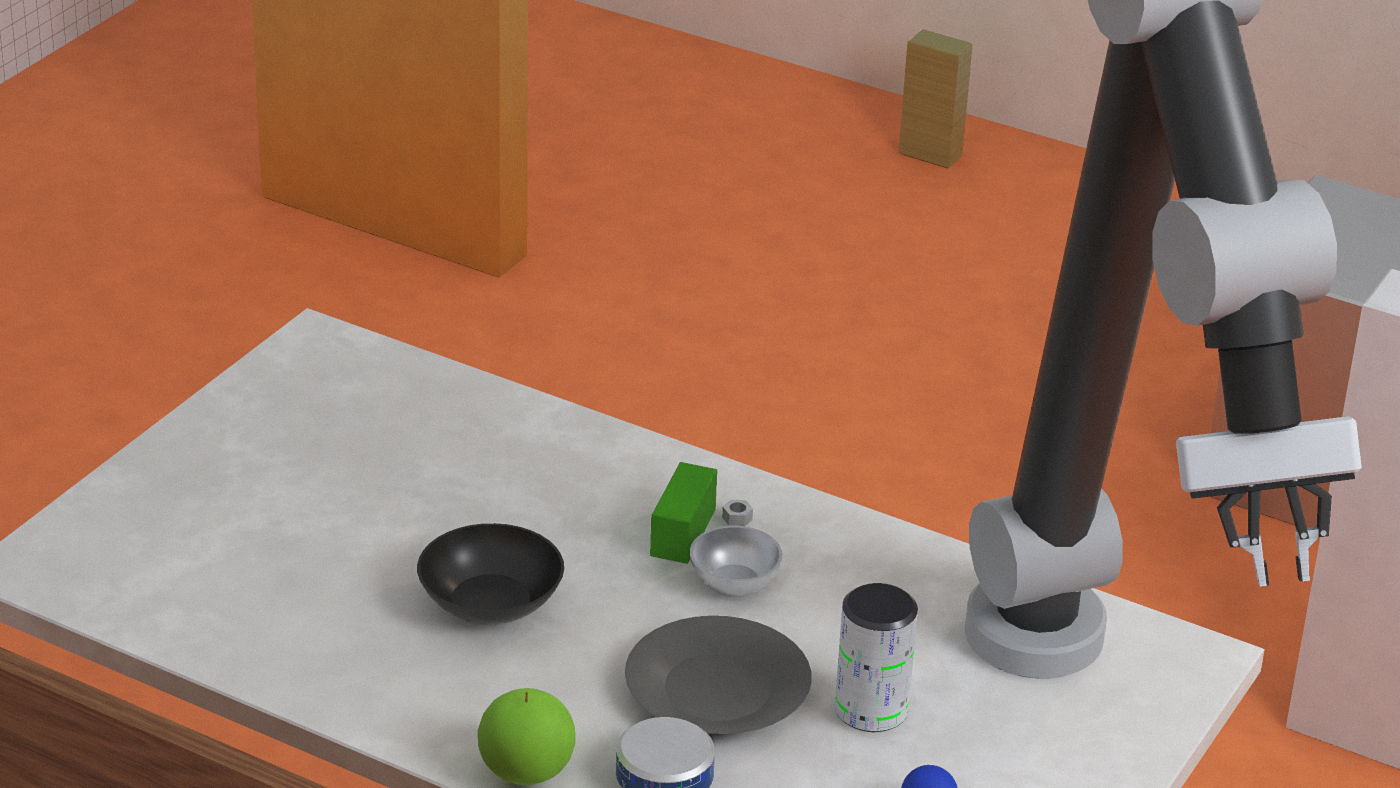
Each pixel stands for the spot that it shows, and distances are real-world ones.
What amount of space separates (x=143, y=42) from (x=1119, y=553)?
3232 millimetres

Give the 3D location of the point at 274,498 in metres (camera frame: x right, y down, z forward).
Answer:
(-0.413, 0.101, 3.003)

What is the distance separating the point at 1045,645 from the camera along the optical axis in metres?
2.80

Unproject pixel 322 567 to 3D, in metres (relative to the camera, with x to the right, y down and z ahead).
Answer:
(-0.356, 0.163, 2.914)

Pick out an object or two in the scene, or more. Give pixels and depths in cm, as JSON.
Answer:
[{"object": "bowl", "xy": [490, 572], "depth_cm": 290.7}, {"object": "nut", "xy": [737, 512], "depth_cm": 298.7}]

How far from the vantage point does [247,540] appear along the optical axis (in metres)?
2.94

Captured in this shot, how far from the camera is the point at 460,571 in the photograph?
289.9 cm

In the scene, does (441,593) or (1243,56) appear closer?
(1243,56)

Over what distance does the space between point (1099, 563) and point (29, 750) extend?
96.7cm

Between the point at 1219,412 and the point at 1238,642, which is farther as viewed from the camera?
the point at 1219,412

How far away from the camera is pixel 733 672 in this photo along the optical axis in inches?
110.19

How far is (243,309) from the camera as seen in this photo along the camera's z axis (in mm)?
4862

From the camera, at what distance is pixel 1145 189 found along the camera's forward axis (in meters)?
2.49

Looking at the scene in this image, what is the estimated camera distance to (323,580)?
2898 mm

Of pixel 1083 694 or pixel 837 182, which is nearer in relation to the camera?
pixel 1083 694

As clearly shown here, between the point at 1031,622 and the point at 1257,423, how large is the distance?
0.49 m

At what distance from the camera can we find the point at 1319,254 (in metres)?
2.35

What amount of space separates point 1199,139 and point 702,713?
2.378 feet
